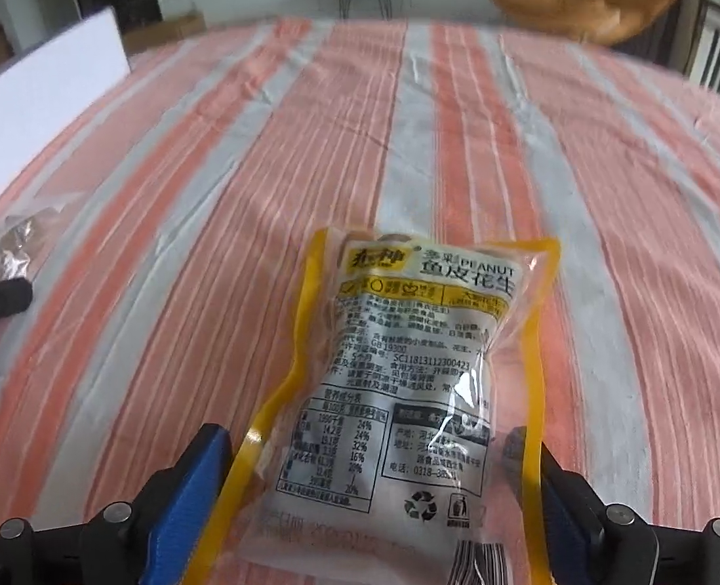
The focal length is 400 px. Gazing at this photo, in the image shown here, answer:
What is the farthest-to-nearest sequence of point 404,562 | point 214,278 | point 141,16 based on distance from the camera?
point 141,16
point 214,278
point 404,562

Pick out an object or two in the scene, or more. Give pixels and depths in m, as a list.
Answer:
- peanut bag (406, 411): 0.096 m

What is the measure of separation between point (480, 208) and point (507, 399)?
96mm

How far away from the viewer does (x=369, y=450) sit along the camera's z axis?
0.301ft

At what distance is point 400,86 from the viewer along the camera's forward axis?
0.277m

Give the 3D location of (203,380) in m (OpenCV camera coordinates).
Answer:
(-0.056, 0.031, 0.134)

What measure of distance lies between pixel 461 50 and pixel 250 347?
0.355 meters

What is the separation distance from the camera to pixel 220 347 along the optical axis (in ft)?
0.470

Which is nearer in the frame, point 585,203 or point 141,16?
point 585,203

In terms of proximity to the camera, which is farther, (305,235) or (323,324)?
(305,235)

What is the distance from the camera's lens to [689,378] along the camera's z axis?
0.120 meters

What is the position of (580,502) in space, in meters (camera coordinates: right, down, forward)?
(0.050, 0.047, 0.073)

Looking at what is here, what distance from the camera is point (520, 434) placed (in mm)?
110

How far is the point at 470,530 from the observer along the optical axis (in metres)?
0.082

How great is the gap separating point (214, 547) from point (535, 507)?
88 millimetres

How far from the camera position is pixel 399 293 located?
117 millimetres

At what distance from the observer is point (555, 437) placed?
113 millimetres

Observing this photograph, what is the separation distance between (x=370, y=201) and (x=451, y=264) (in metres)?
0.080
